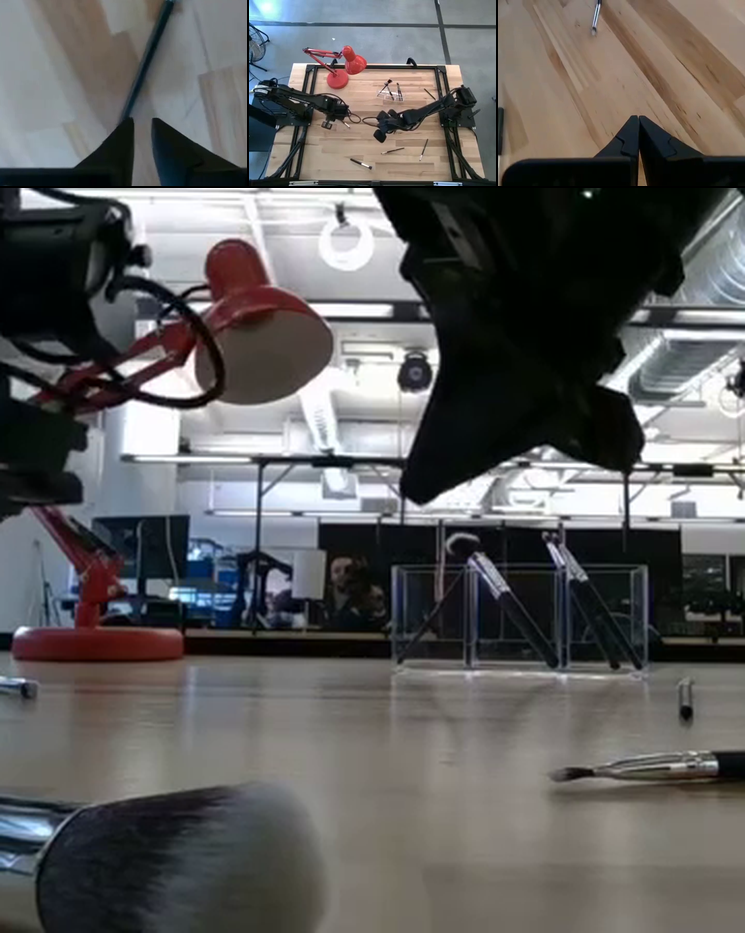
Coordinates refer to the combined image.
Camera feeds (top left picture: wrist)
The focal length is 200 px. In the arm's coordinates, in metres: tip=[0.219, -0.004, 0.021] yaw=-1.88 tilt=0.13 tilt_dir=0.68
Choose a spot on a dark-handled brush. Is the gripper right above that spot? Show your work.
Dark-handled brush: pixel (147, 52)
Going straight down, the gripper lands at: (146, 112)
Gap right in the image ≈ 0.000 m
Gap up in the image ≈ 0.040 m
Image right, in the arm's axes = (cos(yaw), sin(yaw)) = (cos(-1.88), sin(-1.88)) = (-0.304, -0.953)
Image up, in the arm's axes = (-sin(yaw), cos(yaw)) = (0.953, -0.304)
Move = gap right × image right + gap up × image up = 0.000 × (-0.304, -0.953) + 0.040 × (0.953, -0.304) = (0.038, -0.012) m
New position = tip + move = (0.219, -0.004) + (0.038, -0.012) = (0.257, -0.016) m
Length of the move = √(0.038² + (-0.012)²) = 0.040 m
Lined up (within 0.02 m)? 0.040 ≥ 0.02, so no
